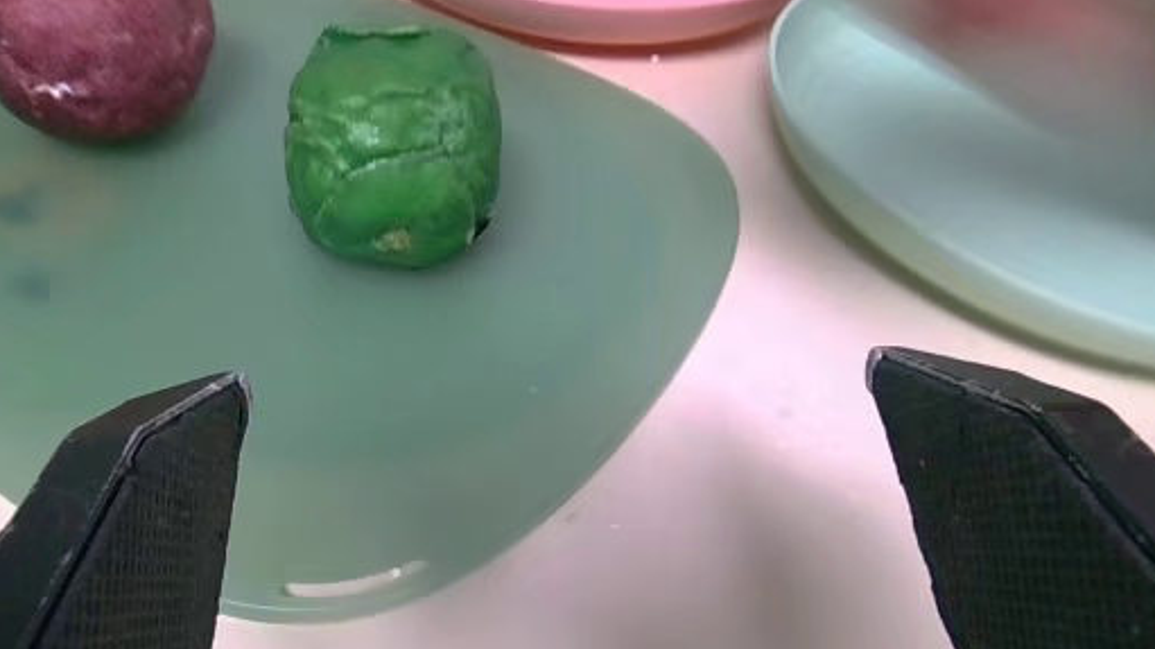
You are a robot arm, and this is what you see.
Q: Where along the depth axis is the green fruit at (396,130), counting from the camera in metres?
A: About 0.194 m.
Q: I'm about to grab the green fruit at (396,130). How wide is it in metres?
A: About 0.048 m, judging by the image.
Q: Say the depth of the maroon fruit at (93,39). I need it in metres.
A: Depth: 0.218 m.
